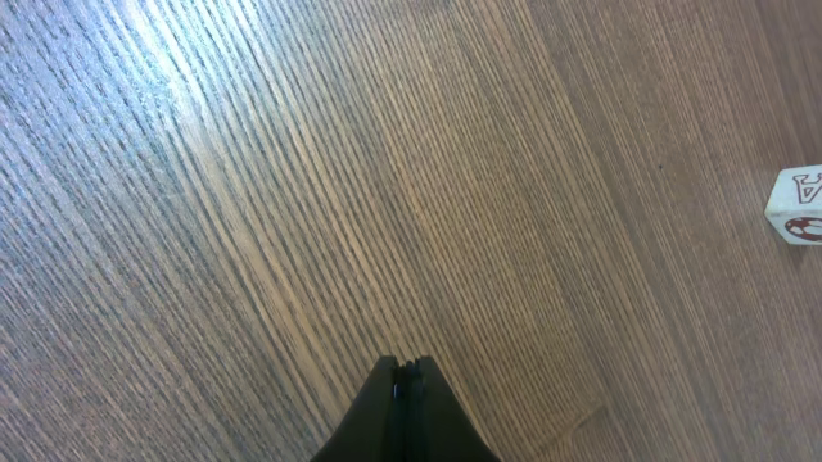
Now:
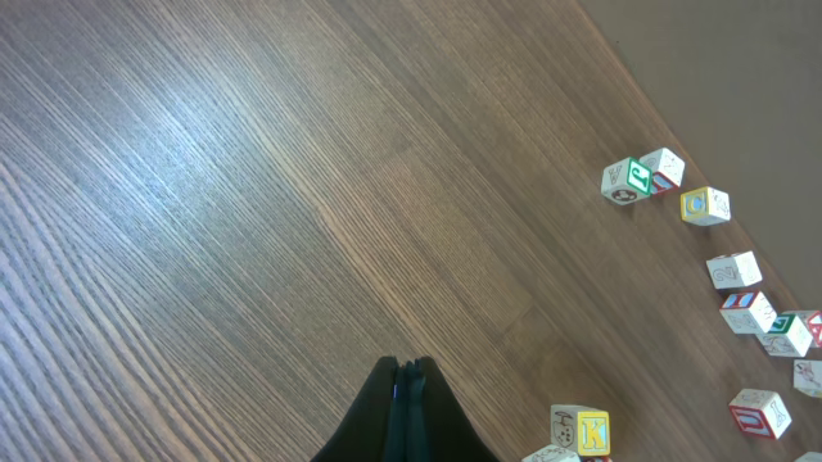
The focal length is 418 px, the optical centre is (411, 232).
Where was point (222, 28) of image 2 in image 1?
out of view
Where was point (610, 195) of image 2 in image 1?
[783, 222]
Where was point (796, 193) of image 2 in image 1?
out of view
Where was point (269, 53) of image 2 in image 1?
out of view
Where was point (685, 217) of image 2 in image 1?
out of view
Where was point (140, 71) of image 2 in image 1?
out of view
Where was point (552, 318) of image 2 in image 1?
[629, 434]
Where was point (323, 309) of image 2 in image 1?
[117, 350]
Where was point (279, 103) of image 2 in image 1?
out of view
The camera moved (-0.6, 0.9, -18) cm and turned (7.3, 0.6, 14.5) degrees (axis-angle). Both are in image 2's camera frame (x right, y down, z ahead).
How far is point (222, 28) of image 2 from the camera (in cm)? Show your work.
Same point in image 1: out of view, so can't triangulate
Depth by eye ≈ 29.9 cm
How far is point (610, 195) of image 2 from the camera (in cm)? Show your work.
Same point in image 1: (783, 222)
Lens distortion: small
Without the rotation = (783, 222) rotated by (-7.3, -0.6, -14.5) degrees = (765, 184)
Parallax in x = 765 - 610 = 155 px
Pixels from centre = 765 - 411 = 354 px
Depth = (focal length · move right - pixels from centre · move ahead) / parallax = (418 · (-0.6) - 354 · (-18)) / 155 = (-250.8 - (-6372)) / 155 = 6121.2 / 155 = 39.5 cm
